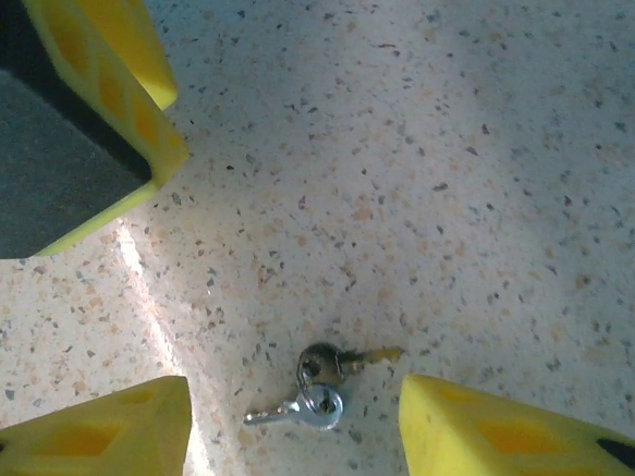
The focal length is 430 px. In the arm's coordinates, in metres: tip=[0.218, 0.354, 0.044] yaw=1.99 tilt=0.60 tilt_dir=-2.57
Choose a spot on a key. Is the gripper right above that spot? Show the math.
Key: at (316, 407)
Going straight down, the gripper lands at: (305, 370)
Gap right in the picture ≈ 0.003 m
Gap up in the picture ≈ -0.011 m
Picture right, in the arm's axes = (cos(yaw), sin(yaw)) = (cos(1.99), sin(1.99)) = (-0.407, 0.913)
Picture up, in the arm's axes = (-sin(yaw), cos(yaw)) = (-0.913, -0.407)
Move = gap right * picture right + gap up * picture up = 0.003 * (-0.407, 0.913) + (-0.011) * (-0.913, -0.407) = (0.009, 0.007) m
Goal = tip + move = (0.218, 0.354) + (0.009, 0.007) = (0.227, 0.361) m
Length of the move = sqrt(0.009^2 + 0.007^2) = 0.011 m
Lined up (within 0.02 m)? 0.011 < 0.02, so yes
